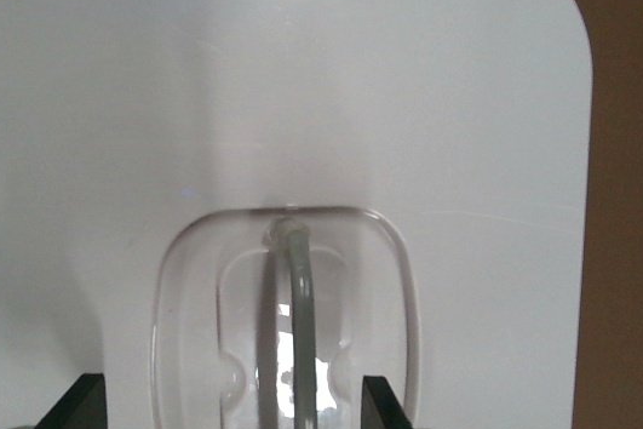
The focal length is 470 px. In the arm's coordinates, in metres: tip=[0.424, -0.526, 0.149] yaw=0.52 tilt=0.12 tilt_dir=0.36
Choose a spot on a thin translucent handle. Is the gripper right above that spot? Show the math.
Thin translucent handle: pixel (287, 233)
Where the gripper would land: (232, 399)
Error right in the image ≈ 0.019 m
Error up in the image ≈ 0.059 m
Image right, in the arm's axes = (cos(yaw), sin(yaw)) = (cos(0.52), sin(0.52)) = (0.868, 0.497)
Image up, in the arm's axes = (-sin(yaw), cos(yaw)) = (-0.497, 0.868)
Move = error right × image right + error up × image up = 0.019 × (0.868, 0.497) + 0.059 × (-0.497, 0.868) = (-0.013, 0.061) m
Target = tip + move = (0.424, -0.526) + (-0.013, 0.061) = (0.411, -0.465) m
Length of the move = √((-0.013)² + 0.061²) = 0.062 m
Lined up (within 0.02 m)? 0.062 ≥ 0.02, so no
